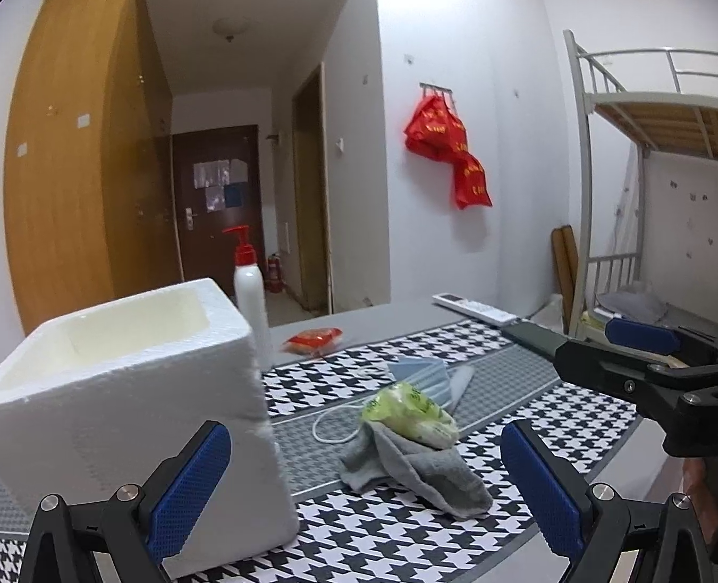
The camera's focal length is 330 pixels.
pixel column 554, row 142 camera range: 6 feet
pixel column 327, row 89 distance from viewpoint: 6 feet
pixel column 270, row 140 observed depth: 12 feet
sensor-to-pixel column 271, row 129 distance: 12 feet
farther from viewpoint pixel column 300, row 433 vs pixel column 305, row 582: Pixel column 300, row 433
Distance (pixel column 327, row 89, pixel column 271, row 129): 6 feet
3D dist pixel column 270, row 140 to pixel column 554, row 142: 10 feet
